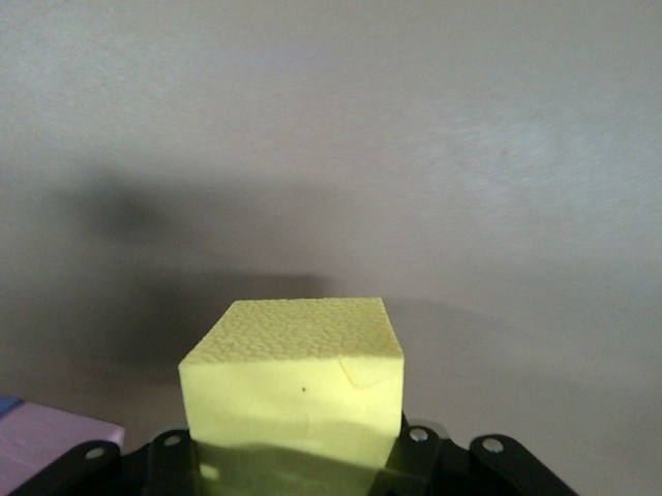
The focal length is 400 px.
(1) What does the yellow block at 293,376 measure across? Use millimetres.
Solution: 58 millimetres
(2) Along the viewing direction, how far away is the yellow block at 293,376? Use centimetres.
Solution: 10.5 centimetres
